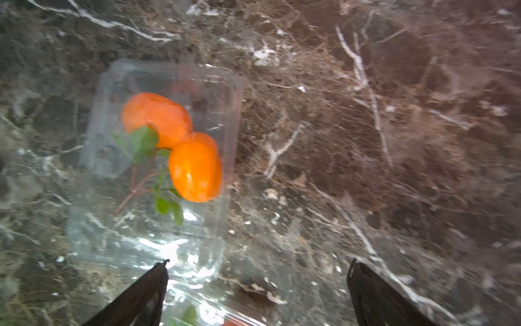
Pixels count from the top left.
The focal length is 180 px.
**Relative to the container at column 138, row 238, is the camera's pointing error a rightward one?
(A) no
(B) yes**
(B)

**To drag the container at column 138, row 238 away from the centre of the photo, which way should it be pulled, right or left?
(A) right
(B) left**
(B)

**Would packing the orange at column 194, row 162 away shrink the tally of items right of the gripper in the camera's view?
(A) no
(B) yes**
(A)

